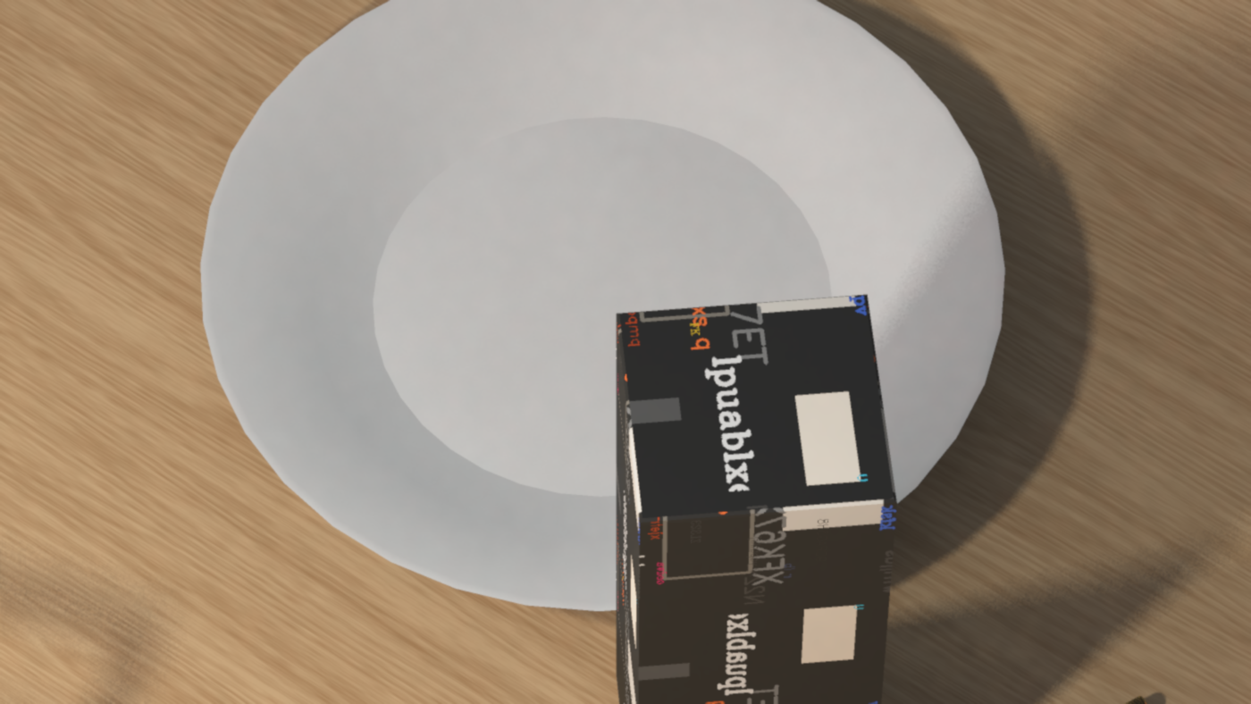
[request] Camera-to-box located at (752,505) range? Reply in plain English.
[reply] The box located at (752,505) lies at roughly 5.1 feet from the camera.
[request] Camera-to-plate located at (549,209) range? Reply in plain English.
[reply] The plate located at (549,209) lies at roughly 6.0 feet from the camera.
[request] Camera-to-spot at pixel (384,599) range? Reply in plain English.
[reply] The spot at pixel (384,599) lies at roughly 5.8 feet from the camera.
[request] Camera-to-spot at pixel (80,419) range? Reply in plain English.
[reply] The spot at pixel (80,419) lies at roughly 5.9 feet from the camera.
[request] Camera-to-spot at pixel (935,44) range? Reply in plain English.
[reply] The spot at pixel (935,44) lies at roughly 6.2 feet from the camera.
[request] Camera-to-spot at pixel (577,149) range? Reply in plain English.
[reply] The spot at pixel (577,149) lies at roughly 6.1 feet from the camera.
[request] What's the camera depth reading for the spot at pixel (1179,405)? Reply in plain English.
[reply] The depth of the spot at pixel (1179,405) is 5.9 feet.
